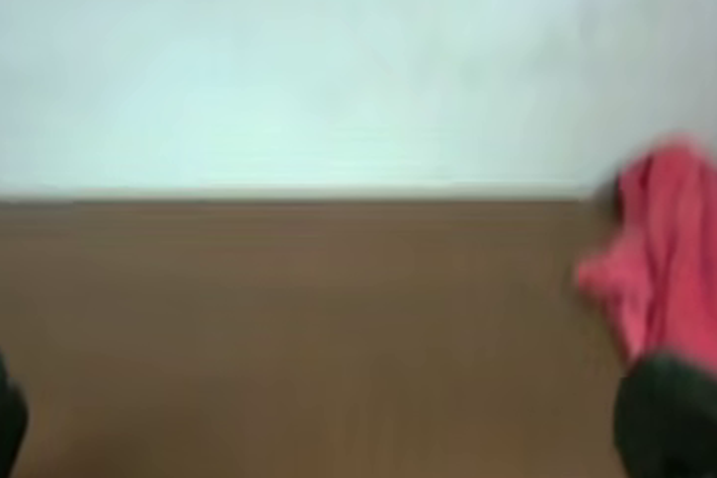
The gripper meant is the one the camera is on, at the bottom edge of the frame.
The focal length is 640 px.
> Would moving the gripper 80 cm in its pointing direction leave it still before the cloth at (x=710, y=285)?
no
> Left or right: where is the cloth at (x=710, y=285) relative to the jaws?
right
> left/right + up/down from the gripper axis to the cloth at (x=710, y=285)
26.9 cm right / 15.1 cm down
